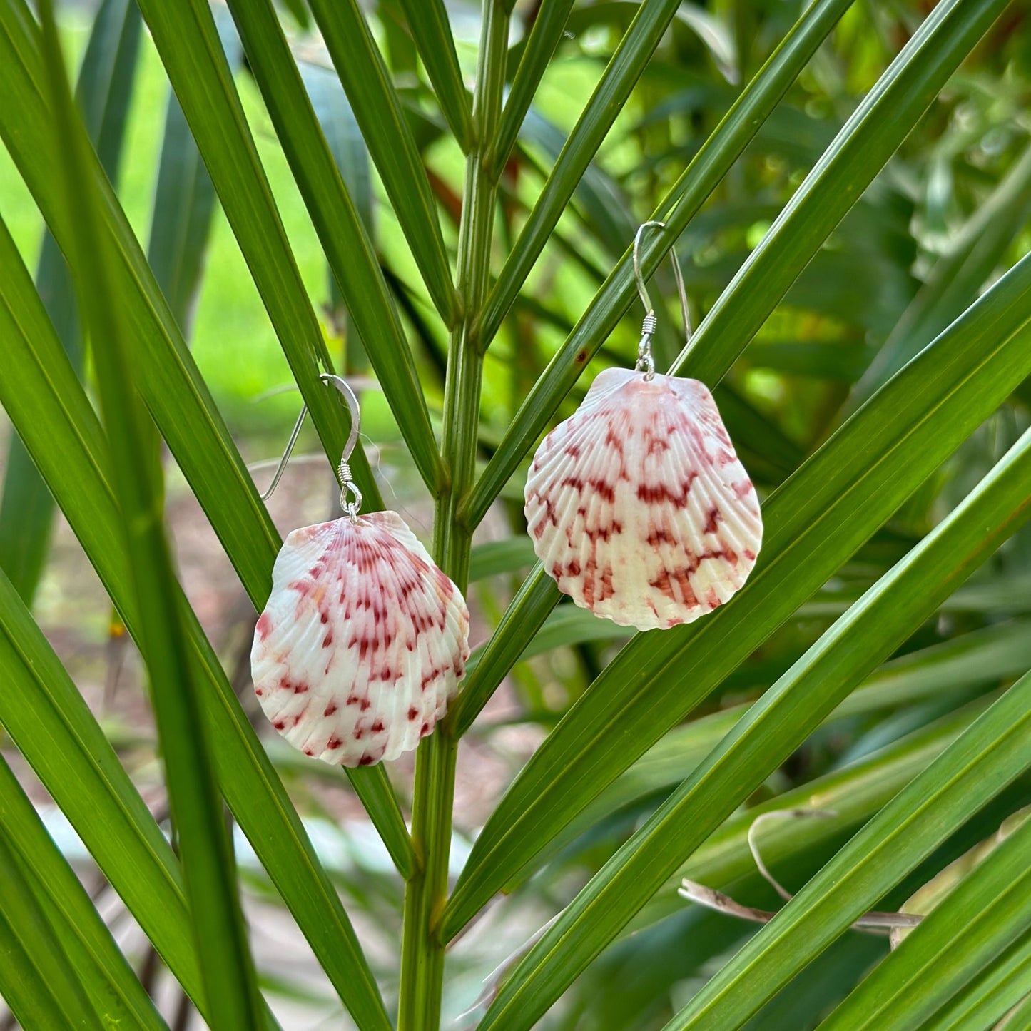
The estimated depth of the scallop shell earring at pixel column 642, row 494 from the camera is 0.183 m.
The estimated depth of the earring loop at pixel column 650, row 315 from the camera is 0.187 m.
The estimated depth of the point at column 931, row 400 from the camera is 0.177 m.
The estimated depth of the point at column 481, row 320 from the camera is 0.196 m.
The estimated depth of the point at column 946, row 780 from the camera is 0.172 m.
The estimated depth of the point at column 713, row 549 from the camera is 0.178 m.
